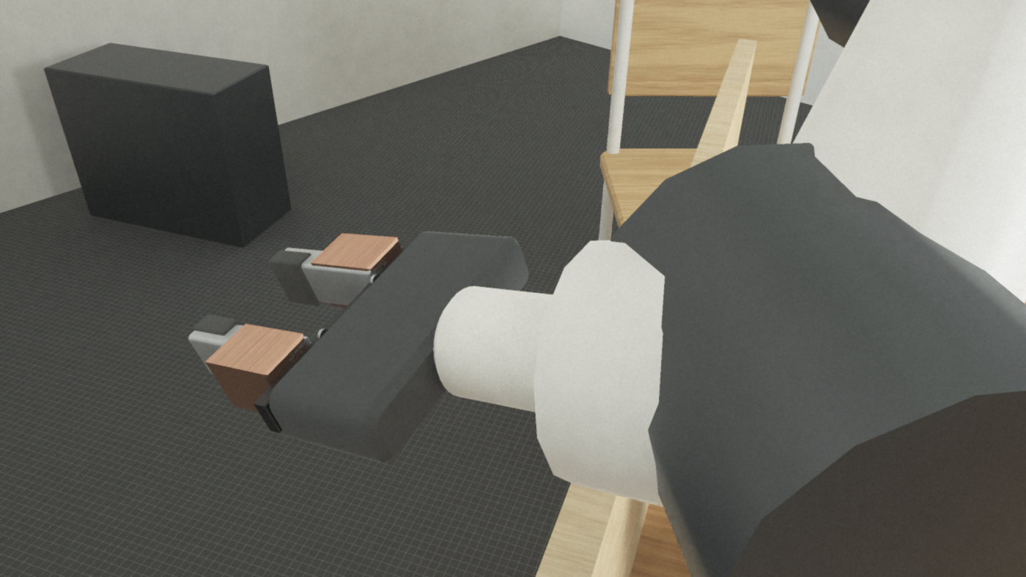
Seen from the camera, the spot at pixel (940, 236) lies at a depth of 203 mm.
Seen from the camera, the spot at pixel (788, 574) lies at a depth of 169 mm.
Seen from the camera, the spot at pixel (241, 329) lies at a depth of 311 mm.
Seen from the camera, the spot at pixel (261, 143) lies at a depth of 2251 mm.
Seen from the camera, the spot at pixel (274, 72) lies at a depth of 2921 mm.
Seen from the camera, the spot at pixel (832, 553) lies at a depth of 167 mm.
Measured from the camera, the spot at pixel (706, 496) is 177 mm away.
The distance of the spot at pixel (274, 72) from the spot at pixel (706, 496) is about 3016 mm.
